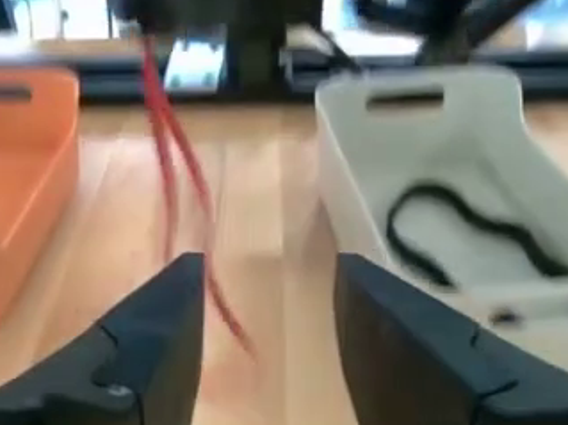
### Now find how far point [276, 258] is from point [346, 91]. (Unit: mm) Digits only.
121

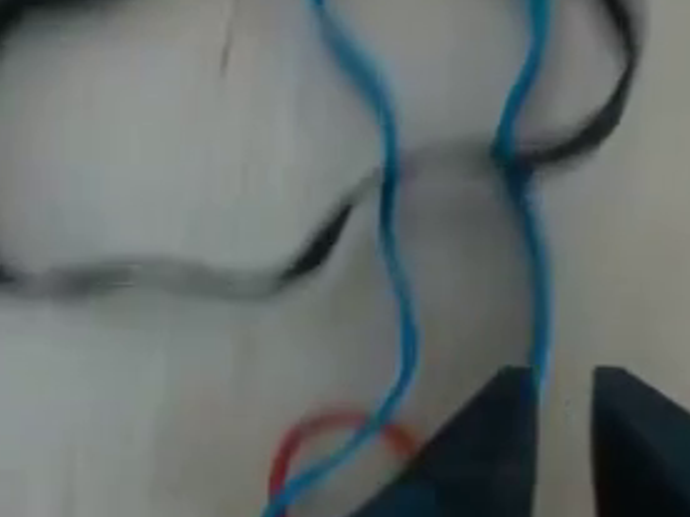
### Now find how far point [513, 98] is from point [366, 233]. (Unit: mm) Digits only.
39

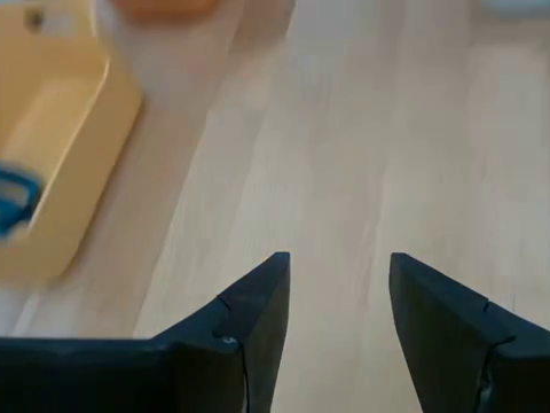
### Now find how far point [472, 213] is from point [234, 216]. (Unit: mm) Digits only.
146

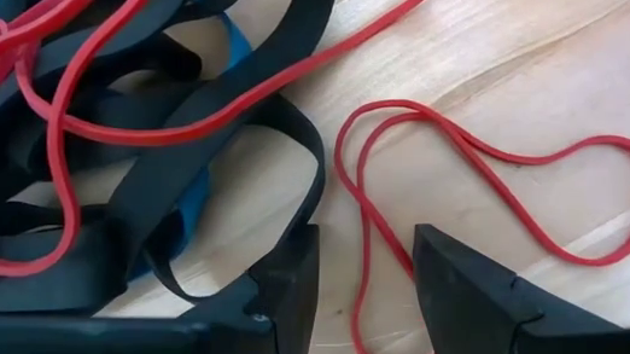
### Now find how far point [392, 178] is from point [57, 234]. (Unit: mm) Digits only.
83

